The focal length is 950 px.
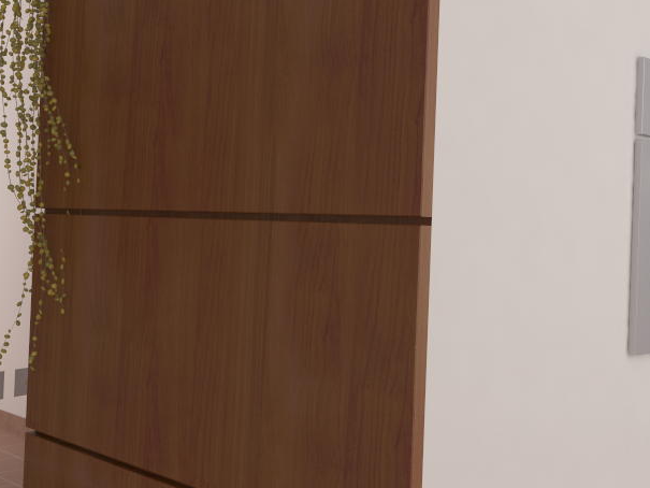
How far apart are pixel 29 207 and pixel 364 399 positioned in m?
4.40

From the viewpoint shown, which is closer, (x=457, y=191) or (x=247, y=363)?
(x=457, y=191)

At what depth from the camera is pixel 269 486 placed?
1276mm

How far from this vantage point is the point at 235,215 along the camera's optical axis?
4.48 feet

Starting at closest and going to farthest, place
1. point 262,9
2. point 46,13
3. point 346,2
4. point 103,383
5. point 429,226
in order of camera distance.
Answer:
point 429,226 < point 346,2 < point 262,9 < point 103,383 < point 46,13

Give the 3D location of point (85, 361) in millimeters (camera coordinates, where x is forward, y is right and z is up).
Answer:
(1599, -403, -198)

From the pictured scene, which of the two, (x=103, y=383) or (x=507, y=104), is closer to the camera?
(x=507, y=104)

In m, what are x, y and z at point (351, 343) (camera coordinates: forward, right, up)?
(1.18, 0.03, -0.12)

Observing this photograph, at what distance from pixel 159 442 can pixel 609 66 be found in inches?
34.5

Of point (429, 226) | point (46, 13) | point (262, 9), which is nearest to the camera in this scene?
point (429, 226)

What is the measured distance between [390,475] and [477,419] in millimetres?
142

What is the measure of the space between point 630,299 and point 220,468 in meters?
0.67

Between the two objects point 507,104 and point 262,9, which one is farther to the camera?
point 262,9

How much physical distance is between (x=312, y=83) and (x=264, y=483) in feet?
1.75

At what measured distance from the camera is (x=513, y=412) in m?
1.25

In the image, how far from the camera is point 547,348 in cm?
131

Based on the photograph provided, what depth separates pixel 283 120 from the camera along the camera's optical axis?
127 centimetres

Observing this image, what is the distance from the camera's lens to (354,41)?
1182 mm

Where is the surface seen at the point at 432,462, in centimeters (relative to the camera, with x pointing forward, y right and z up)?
(114, 13, -26)

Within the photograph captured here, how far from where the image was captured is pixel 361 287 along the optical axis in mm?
1167

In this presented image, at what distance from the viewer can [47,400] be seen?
66.2 inches

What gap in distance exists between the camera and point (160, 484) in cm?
144

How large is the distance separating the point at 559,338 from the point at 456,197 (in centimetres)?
31
